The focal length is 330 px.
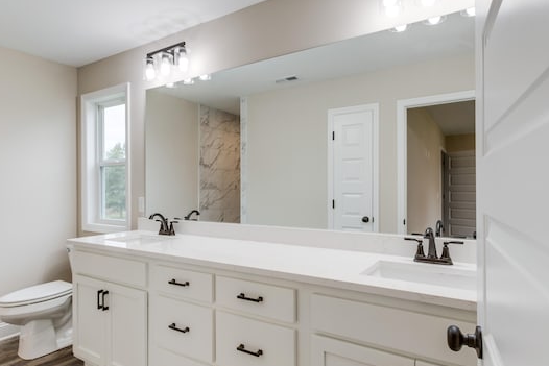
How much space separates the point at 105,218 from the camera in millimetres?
3065

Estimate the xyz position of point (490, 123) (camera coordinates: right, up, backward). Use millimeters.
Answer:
(393, 108, -597)

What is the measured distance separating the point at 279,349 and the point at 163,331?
0.72m

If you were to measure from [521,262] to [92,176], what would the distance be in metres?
3.37

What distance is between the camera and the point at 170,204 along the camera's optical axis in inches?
100

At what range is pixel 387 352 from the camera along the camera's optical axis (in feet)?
3.69

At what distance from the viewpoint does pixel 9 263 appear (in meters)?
2.71

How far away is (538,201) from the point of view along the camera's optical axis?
34 cm

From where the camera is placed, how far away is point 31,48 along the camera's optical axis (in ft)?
8.94

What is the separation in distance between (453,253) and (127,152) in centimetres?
247

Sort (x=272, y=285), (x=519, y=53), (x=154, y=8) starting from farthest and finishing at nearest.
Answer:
(x=154, y=8) → (x=272, y=285) → (x=519, y=53)

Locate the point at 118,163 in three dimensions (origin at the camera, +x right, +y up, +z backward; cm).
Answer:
(-140, 18, -295)

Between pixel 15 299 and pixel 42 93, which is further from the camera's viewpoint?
pixel 42 93

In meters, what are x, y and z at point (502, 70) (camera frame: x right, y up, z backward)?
(0.35, 0.17, -0.50)

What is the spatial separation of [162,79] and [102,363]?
1.99m

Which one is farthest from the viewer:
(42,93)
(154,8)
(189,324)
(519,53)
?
(42,93)

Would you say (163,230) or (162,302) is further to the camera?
(163,230)

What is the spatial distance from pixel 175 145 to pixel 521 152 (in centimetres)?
242

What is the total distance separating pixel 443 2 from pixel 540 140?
1.52 m

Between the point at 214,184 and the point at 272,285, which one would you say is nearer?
the point at 272,285

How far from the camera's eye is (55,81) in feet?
9.91

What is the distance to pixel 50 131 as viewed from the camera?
297 centimetres

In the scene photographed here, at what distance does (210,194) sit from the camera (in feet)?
7.72
